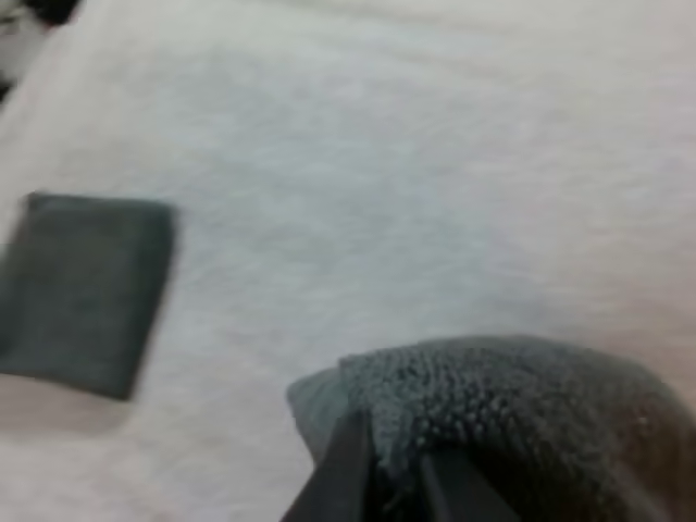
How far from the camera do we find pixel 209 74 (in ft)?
1.869

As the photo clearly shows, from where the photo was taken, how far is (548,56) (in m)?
0.487

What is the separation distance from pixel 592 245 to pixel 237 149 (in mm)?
281

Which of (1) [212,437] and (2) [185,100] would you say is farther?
(2) [185,100]

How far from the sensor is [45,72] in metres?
0.621

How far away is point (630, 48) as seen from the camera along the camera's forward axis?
1.547 ft

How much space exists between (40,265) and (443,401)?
18.84 inches

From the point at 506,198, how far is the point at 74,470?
358 mm

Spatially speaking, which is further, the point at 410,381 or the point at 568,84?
the point at 568,84

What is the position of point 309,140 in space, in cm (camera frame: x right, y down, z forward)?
(-3.6, -10.2, 51.8)

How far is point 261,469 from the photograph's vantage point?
0.436m

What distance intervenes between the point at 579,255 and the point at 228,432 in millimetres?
260

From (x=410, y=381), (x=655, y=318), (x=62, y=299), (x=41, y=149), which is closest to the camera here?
(x=410, y=381)

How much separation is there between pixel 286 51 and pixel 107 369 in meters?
0.292

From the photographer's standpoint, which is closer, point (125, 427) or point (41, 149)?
point (125, 427)

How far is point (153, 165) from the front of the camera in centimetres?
55.1

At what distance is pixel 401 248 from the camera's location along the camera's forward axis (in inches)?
18.31

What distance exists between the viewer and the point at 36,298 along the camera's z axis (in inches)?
19.53

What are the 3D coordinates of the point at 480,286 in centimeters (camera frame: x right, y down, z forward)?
(8.2, 1.0, 43.9)

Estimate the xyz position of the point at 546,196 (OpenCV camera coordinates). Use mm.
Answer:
(129, -51, 449)

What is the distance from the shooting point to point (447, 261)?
452 millimetres

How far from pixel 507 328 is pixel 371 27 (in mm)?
275

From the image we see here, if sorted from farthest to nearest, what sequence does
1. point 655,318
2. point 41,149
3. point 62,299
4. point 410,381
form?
point 41,149
point 62,299
point 655,318
point 410,381
